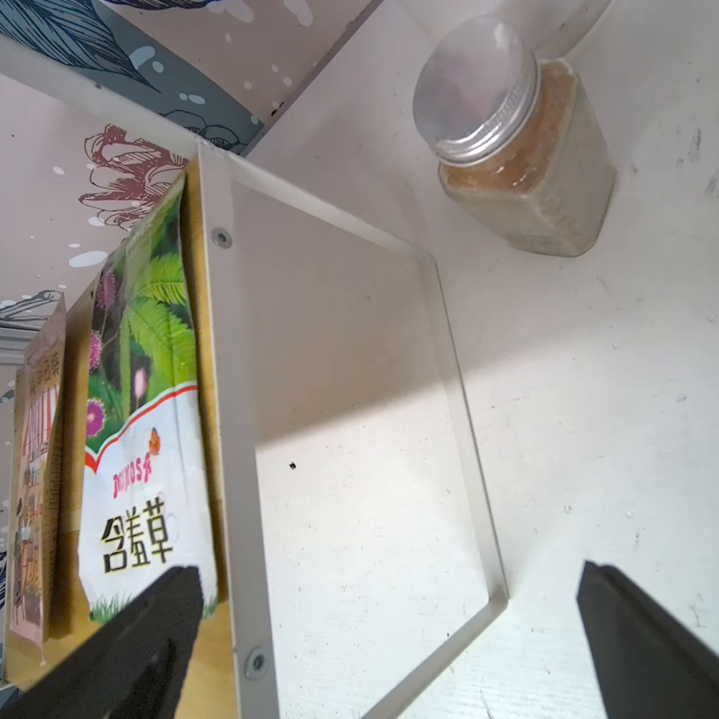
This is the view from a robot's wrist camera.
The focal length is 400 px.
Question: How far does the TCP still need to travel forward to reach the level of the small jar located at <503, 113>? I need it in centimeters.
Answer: About 8.9 cm along the axis.

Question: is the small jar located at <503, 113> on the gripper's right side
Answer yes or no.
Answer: yes

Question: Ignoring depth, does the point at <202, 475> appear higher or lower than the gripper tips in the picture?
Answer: The point at <202, 475> is higher in the picture.

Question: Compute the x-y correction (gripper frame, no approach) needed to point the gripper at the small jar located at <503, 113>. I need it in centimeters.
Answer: It's 3.6 cm to the right and 9.5 cm up.

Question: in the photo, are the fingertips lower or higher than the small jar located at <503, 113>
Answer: In the photo, the fingertips appear lower than the small jar located at <503, 113>.

